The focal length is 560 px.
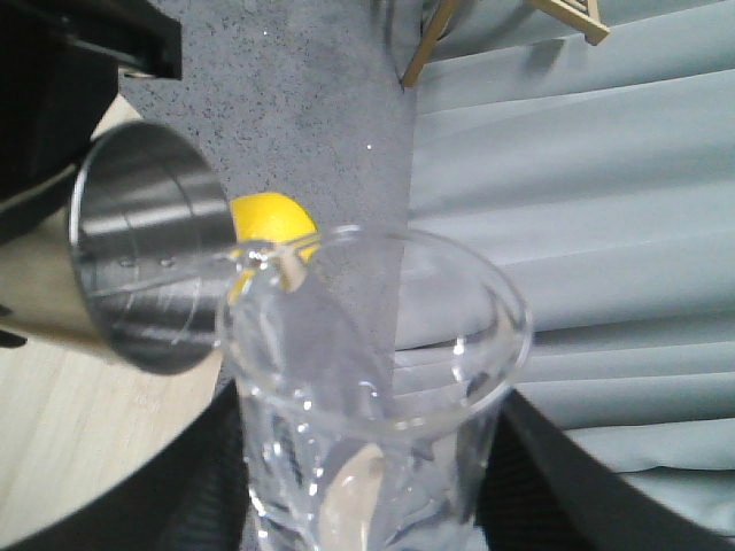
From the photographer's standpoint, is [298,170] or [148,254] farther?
[298,170]

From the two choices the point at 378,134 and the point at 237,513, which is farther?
the point at 378,134

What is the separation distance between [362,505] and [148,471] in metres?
0.032

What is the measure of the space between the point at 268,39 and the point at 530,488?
1.489ft

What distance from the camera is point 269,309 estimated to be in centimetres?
8.6

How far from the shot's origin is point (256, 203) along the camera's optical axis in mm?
308

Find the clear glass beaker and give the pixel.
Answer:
(368,379)

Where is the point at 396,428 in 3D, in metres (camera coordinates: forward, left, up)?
(0.061, -0.003, -0.018)

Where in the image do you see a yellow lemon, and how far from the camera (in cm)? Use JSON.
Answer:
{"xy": [270, 224], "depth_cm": 29.6}

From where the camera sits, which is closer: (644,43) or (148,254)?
(148,254)

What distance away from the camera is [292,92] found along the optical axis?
49.4 centimetres

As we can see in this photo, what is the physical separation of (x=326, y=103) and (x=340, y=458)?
530mm

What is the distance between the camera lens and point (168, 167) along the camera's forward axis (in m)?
0.114

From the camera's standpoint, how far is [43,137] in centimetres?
12.0

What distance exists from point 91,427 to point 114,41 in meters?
0.166

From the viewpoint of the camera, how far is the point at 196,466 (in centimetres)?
8.0

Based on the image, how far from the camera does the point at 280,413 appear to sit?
63 millimetres

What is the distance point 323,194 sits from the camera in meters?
0.528

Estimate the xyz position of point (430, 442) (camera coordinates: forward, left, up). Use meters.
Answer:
(0.065, -0.007, -0.021)
